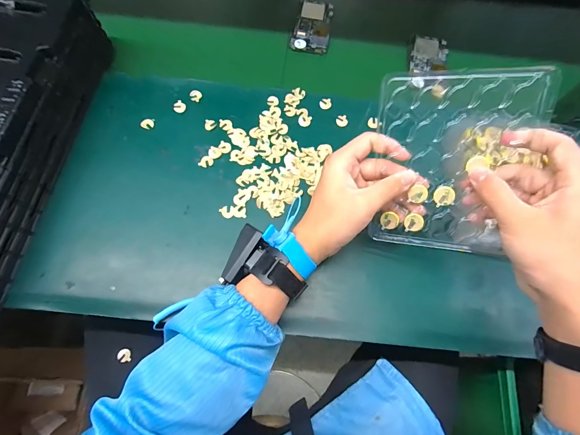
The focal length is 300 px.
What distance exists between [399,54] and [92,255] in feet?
1.877

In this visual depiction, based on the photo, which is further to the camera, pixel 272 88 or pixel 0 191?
pixel 272 88

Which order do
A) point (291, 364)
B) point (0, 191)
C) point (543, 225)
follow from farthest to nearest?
point (291, 364), point (0, 191), point (543, 225)

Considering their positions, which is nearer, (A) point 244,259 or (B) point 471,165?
(B) point 471,165

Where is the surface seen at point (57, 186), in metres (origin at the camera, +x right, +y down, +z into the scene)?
(-0.323, -0.043, 0.421)

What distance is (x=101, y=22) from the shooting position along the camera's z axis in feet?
1.569

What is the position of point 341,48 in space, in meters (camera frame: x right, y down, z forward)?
(0.090, -0.297, 0.532)

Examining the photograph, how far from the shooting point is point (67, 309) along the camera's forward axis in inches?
14.38

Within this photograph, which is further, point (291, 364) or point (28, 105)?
point (291, 364)

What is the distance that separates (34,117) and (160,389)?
1.182 ft

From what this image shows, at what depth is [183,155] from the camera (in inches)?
17.11

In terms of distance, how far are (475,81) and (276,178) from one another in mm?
248

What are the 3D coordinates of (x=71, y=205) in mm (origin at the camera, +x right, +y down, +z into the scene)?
(-298, -17, 413)

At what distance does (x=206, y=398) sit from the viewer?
0.941ft

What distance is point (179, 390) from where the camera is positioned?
0.285 m

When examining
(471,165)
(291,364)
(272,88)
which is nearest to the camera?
(471,165)

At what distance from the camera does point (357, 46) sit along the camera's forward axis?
537mm

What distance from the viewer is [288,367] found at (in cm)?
101.0

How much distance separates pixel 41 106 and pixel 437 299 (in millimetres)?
566

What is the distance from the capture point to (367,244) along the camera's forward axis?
0.393 meters

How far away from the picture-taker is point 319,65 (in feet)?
1.659

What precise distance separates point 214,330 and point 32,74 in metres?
0.386

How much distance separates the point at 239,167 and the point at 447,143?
26.1 cm
